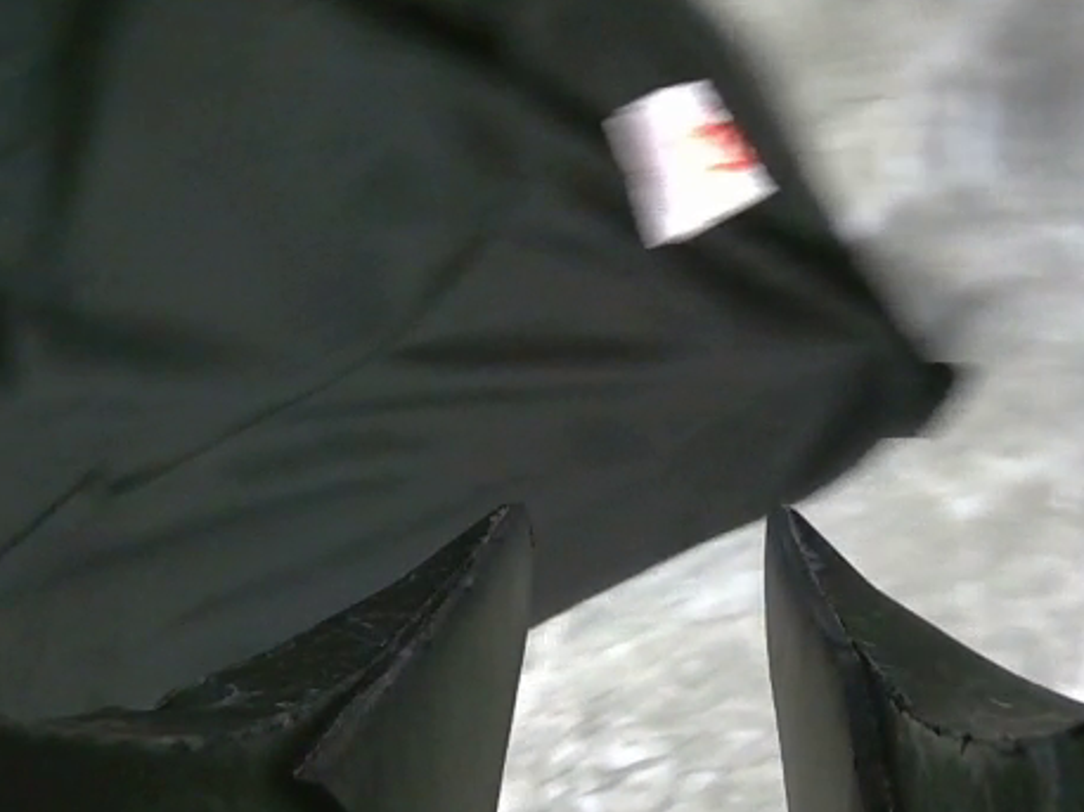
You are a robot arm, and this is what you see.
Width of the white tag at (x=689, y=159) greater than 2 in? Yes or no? No.
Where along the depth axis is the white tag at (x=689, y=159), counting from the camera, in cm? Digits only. 21.5
